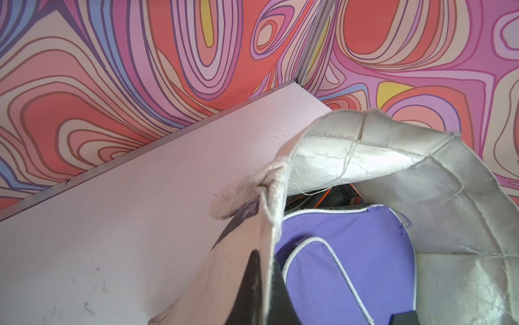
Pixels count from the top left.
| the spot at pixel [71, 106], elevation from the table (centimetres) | 12.7 |
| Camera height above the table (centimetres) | 38.5 |
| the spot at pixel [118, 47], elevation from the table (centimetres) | 20.1 |
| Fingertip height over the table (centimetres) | 28.2 |
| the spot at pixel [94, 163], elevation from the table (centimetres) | 0.0 |
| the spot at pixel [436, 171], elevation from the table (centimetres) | 26.1 |
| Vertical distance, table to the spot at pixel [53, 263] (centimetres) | 0.0 |
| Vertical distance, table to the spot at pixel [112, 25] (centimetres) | 23.2 |
